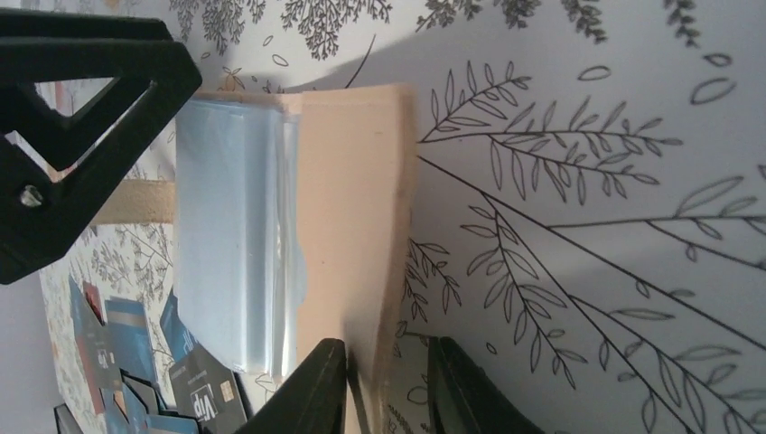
### Fill the blank with right or left so the sentence is correct for the camera view: 'The gripper is not to the ___ of the black VIP card at column 209, row 400.'
left

### If I rotate the picture 90 degrees clockwise, is the gripper below or above the blue VIP card at column 126, row 316?
below

